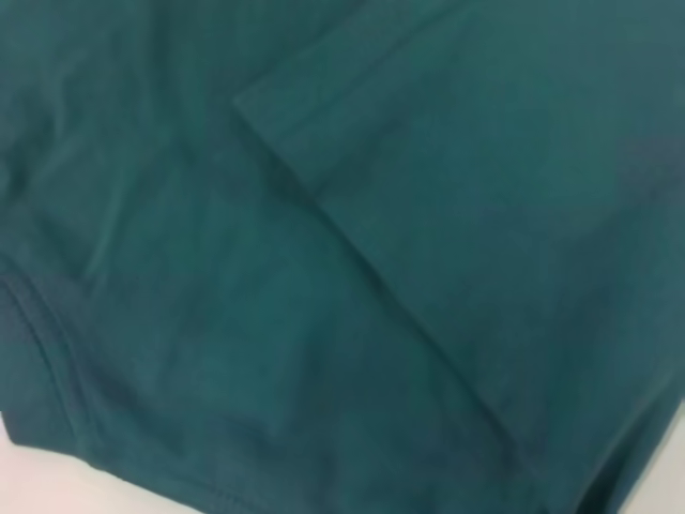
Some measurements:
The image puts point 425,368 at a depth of 199 mm.
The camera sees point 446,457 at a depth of 193 mm.
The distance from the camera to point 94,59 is 226 mm.
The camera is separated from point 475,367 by 196 mm.
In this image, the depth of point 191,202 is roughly 215 mm.
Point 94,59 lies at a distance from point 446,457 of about 176 mm.
